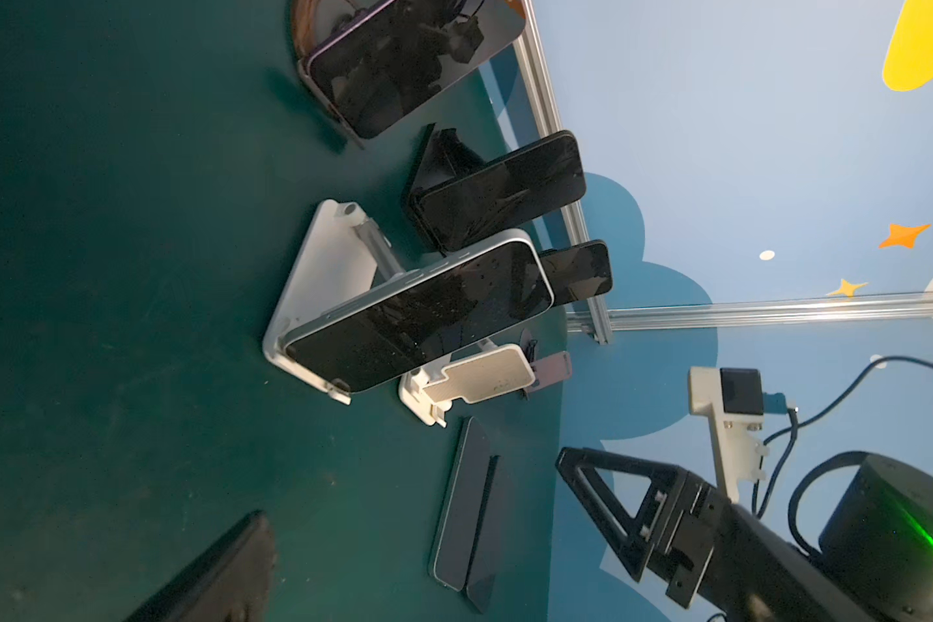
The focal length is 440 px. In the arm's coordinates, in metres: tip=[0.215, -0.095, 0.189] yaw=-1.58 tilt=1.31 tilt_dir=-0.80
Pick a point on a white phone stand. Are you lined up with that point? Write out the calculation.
White phone stand: at (345, 250)
Where the gripper would land if it went straight down: (39, 464)
Offset right in the image ≈ 0.130 m
Offset up in the image ≈ 0.108 m
Image right, in the arm's axes = (cos(yaw), sin(yaw)) = (cos(-1.58), sin(-1.58)) = (-0.009, -1.000)
Image up, in the arm's axes = (-sin(yaw), cos(yaw)) = (1.000, -0.009)
Move = offset right × image right + offset up × image up = 0.130 × (-0.009, -1.000) + 0.108 × (1.000, -0.009) = (0.107, -0.131) m
New position = tip + move = (0.215, -0.095) + (0.107, -0.131) = (0.322, -0.226) m
Length of the move = √(0.107² + (-0.131)²) = 0.169 m
Lined up (within 0.02 m)? 0.169 ≥ 0.02, so no
